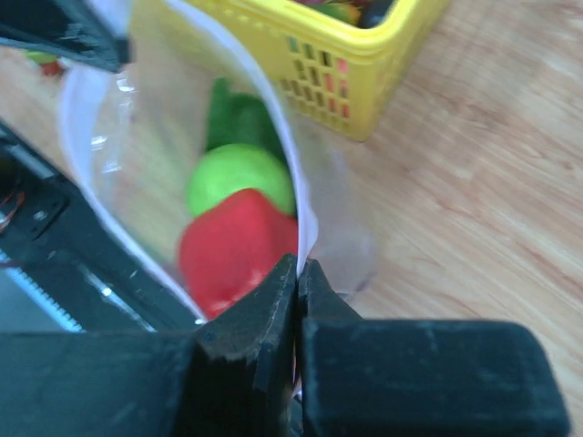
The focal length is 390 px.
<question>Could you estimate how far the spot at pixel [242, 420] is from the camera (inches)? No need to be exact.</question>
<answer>2</answer>
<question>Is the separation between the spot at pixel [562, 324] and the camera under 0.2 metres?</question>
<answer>no</answer>
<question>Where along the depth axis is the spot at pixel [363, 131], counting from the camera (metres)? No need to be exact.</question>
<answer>0.43</answer>
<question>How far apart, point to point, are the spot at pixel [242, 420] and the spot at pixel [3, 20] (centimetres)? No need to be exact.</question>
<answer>19</answer>
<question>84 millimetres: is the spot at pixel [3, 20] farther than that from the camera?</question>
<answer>yes</answer>
